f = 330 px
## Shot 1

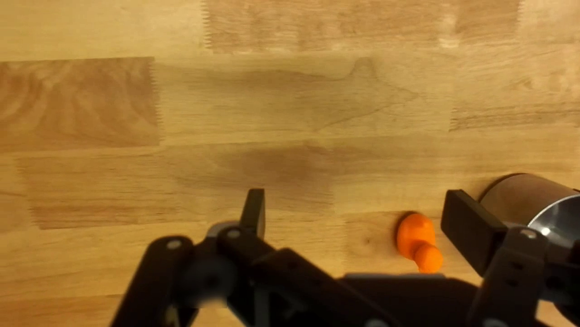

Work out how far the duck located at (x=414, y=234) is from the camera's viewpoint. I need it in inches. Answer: Roughly 12.6 in
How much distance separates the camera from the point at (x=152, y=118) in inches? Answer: Roughly 11.6 in
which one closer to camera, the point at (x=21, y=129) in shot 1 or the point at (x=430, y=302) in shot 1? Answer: The point at (x=430, y=302) in shot 1
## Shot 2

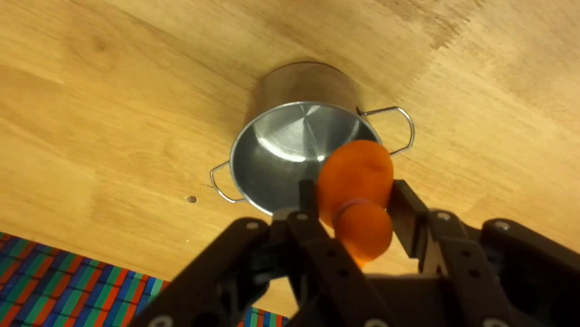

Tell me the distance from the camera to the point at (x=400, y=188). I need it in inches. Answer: Roughly 6.0 in
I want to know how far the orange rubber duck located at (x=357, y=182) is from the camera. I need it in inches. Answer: Roughly 6.0 in
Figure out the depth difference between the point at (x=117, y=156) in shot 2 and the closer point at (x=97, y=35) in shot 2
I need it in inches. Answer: Roughly 2.7 in
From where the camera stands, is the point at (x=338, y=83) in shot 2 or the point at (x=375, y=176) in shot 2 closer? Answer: The point at (x=375, y=176) in shot 2
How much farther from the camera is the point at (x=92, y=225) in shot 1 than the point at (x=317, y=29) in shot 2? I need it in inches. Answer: 4.0 in
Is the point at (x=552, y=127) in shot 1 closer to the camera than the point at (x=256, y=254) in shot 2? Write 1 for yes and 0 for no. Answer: 0
